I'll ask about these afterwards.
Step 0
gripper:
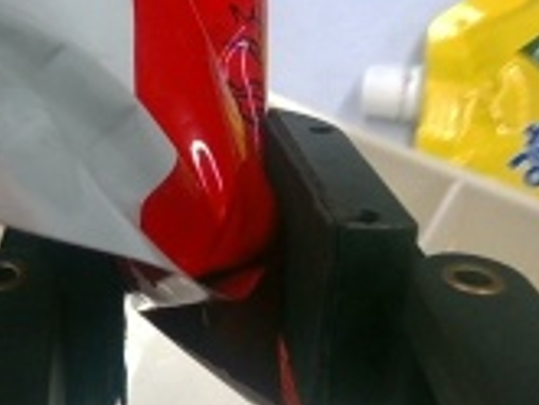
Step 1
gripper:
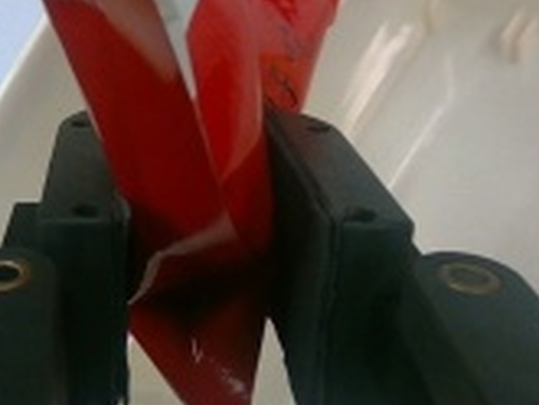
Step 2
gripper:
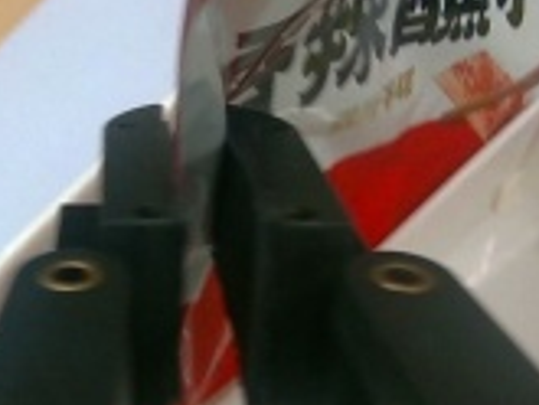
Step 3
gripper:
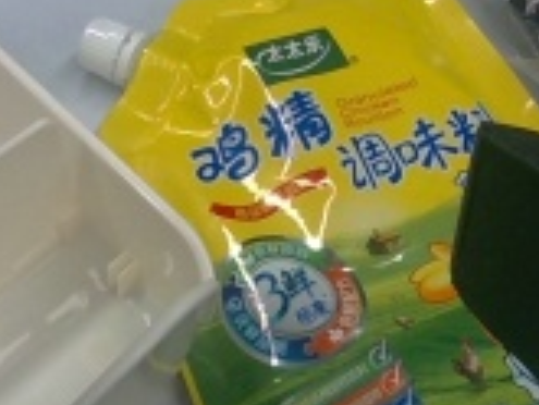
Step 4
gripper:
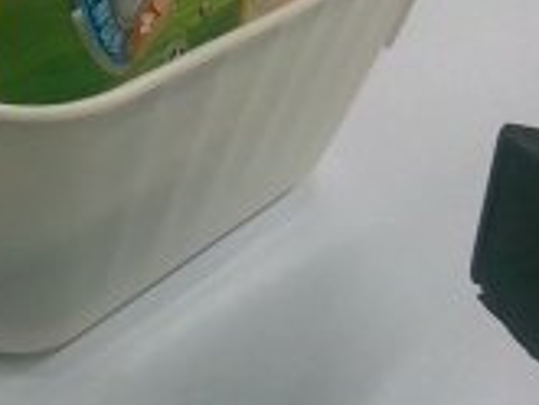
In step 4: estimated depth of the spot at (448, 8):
12.9 inches.
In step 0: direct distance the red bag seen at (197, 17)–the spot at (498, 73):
8.1 inches.
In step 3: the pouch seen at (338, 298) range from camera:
8.2 inches.
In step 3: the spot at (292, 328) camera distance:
7.9 inches.
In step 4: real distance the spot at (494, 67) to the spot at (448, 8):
1.6 inches.
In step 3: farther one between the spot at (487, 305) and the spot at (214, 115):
The spot at (214, 115).
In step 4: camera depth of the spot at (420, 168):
9.8 inches.
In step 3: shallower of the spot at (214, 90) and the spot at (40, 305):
The spot at (40, 305).
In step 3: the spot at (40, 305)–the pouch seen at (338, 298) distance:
3.4 inches.
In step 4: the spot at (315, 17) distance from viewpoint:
5.4 inches.
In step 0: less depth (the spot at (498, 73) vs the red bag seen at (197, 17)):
The red bag seen at (197, 17).
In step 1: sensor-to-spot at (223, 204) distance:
3.5 inches.
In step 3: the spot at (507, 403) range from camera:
7.7 inches.
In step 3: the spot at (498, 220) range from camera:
3.9 inches.
